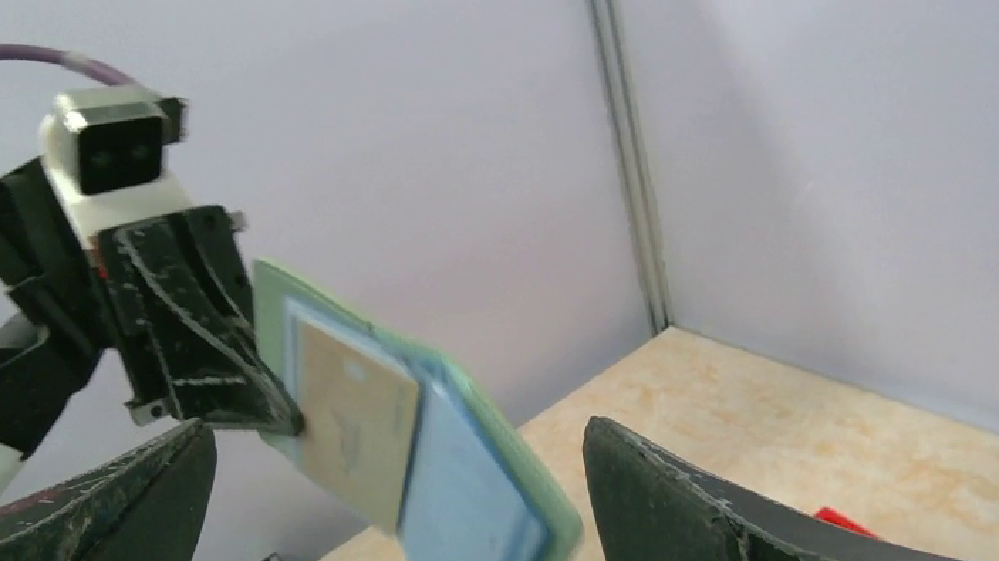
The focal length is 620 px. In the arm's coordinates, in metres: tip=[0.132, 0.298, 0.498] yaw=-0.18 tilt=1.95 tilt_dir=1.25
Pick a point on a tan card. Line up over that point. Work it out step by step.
Tan card: pixel (358, 396)
Spot straight below the gripper: below the image
Gap right in the image ≈ -0.026 m
Gap up in the image ≈ 0.072 m
Image right, in the arm's axes = (cos(yaw), sin(yaw)) = (cos(-0.18), sin(-0.18)) = (0.984, -0.179)
Image up, in the arm's axes = (-sin(yaw), cos(yaw)) = (0.179, 0.984)
Move = gap right · image right + gap up · image up = -0.026 · (0.984, -0.179) + 0.072 · (0.179, 0.984) = (-0.013, 0.076) m
Goal = tip + move = (0.132, 0.298) + (-0.013, 0.076) = (0.119, 0.374) m
Length of the move = √((-0.013)² + 0.076²) = 0.077 m
Already lined up (within 0.02 m)? 0.077 ≥ 0.02, so no
